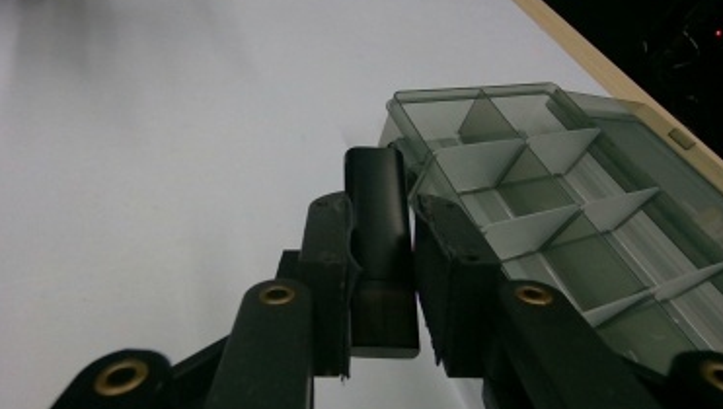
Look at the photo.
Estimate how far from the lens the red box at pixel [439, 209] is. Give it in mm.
This photo doesn't show any red box.
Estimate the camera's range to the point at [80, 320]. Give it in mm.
166 mm.
